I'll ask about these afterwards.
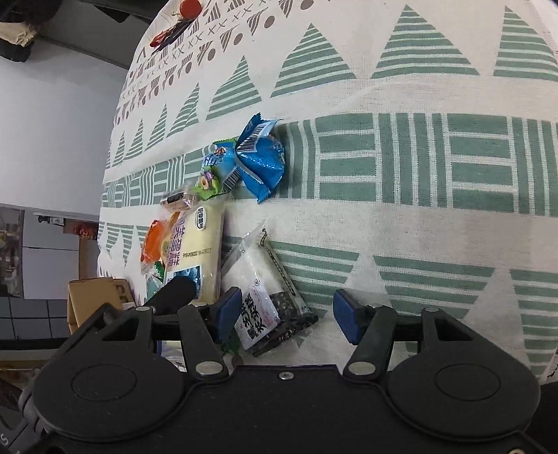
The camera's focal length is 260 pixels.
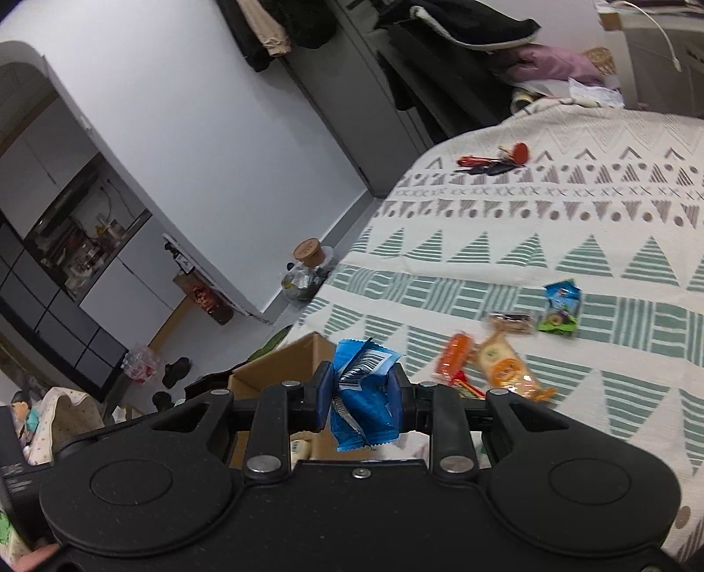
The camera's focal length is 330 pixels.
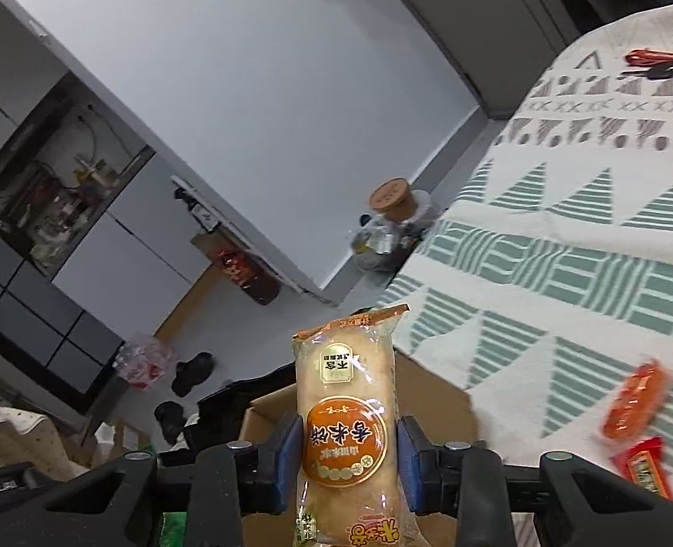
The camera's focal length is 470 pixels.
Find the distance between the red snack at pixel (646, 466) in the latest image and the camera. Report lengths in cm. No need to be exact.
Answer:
19
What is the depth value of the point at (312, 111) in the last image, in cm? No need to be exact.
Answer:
136
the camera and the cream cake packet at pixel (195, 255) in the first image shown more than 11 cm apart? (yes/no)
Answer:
yes
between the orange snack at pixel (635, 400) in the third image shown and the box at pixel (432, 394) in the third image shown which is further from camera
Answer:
box
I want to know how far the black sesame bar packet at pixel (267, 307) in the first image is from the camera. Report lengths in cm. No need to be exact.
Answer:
14
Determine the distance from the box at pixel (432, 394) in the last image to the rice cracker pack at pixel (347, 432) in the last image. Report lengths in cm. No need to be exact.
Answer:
16
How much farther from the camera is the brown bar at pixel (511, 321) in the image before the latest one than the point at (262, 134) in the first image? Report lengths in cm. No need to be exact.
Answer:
16
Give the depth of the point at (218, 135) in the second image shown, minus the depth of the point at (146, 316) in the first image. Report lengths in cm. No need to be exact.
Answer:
114
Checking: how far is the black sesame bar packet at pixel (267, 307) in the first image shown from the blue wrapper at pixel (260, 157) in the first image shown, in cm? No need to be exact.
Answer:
9
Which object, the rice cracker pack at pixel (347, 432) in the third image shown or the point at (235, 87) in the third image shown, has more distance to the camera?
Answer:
point at (235, 87) in the third image shown
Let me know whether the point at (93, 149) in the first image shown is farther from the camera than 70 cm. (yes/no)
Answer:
yes
